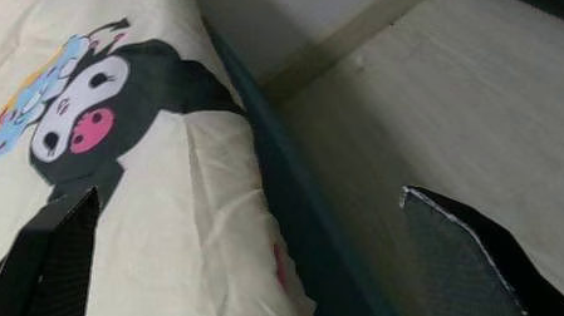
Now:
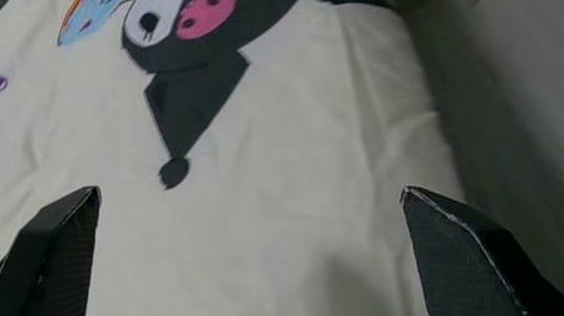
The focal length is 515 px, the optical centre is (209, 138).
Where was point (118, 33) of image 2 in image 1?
[27, 151]
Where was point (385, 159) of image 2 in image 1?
[211, 234]
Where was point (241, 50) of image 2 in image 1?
[119, 160]
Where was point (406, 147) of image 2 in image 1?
[228, 222]
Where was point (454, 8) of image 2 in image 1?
[345, 76]
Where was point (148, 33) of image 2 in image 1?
[51, 149]
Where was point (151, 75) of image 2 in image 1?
[53, 186]
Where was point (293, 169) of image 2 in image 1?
[150, 251]
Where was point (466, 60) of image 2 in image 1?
[361, 120]
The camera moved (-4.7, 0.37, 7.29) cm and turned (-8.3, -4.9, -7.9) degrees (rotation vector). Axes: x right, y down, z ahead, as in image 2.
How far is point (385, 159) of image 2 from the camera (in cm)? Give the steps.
Same point in image 1: (211, 234)
Lens distortion: small
Corrected for the turn = (211, 234) rotated by (8.3, 4.9, 7.9) degrees = (247, 161)
Disparity in x = 247 - 385 = -138 px
Pixels from centre = 247 - 209 = 38 px
Depth = (focal length × move right - pixels from centre × move ahead) / disparity = (515 × (-4.7) - 38 × 7.29) / (-138) = (-2420.5 - 277.02) / (-138) = -2697.52 / (-138) = 19.5 cm
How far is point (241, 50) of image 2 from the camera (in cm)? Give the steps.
Same point in image 1: (119, 160)
Lens distortion: small
Corrected for the turn = (119, 160) rotated by (8.3, 4.9, 7.9) degrees = (166, 76)
Disparity in x = 166 - 241 = -75 px
Pixels from centre = 166 - 209 = -43 px
Depth = (focal length × move right - pixels from centre × move ahead) / disparity = (515 × (-4.7) - (-43) × 7.29) / (-75) = (-2420.5 - (-313.47)) / (-75) = -2107.03 / (-75) = 28.1 cm
